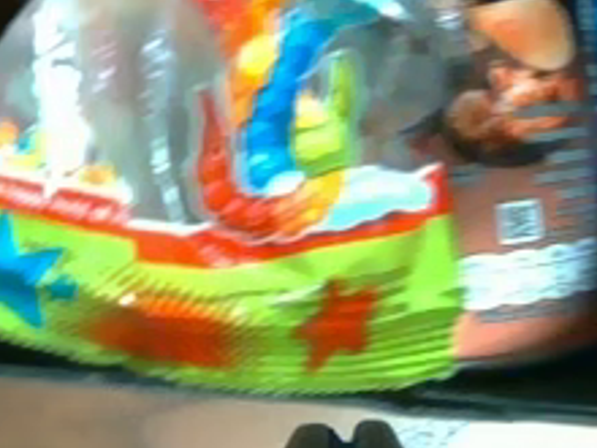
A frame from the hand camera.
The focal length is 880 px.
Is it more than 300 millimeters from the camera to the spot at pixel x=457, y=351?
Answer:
No
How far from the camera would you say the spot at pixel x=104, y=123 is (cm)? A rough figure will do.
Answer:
Maybe 18 centimeters.
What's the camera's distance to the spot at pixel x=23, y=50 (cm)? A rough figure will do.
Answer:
The spot at pixel x=23, y=50 sits about 19 centimeters away.
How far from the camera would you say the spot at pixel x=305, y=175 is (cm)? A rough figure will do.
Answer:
16 centimeters or so.
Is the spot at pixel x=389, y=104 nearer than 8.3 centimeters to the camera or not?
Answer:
No
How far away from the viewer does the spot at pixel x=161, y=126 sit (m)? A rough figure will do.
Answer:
Maybe 0.17 meters.
